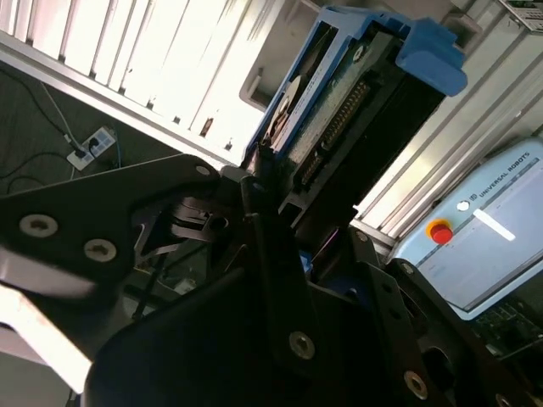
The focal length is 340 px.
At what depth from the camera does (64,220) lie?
69 millimetres

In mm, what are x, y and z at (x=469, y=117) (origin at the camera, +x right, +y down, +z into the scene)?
(273, -116, 456)

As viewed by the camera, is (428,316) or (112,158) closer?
(428,316)

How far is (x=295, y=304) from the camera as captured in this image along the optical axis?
7.3cm

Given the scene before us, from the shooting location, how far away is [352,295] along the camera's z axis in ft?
0.34

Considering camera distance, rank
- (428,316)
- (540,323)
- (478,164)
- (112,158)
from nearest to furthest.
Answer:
(428,316), (478,164), (112,158), (540,323)

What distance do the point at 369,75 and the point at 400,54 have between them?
0.46 inches

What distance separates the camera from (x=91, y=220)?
0.238 ft

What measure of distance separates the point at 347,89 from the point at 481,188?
45.7 cm

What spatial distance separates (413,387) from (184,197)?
75 mm

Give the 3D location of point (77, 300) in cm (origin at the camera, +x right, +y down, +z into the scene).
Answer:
(-3.7, 1.9, 6.4)

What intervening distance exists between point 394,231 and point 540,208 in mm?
208

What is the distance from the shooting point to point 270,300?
71 millimetres

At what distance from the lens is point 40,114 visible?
52.08 inches

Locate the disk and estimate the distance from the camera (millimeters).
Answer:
(339, 109), 108 millimeters

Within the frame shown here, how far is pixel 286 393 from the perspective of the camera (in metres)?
0.06

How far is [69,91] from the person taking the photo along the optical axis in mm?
449

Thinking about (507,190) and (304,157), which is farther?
(507,190)
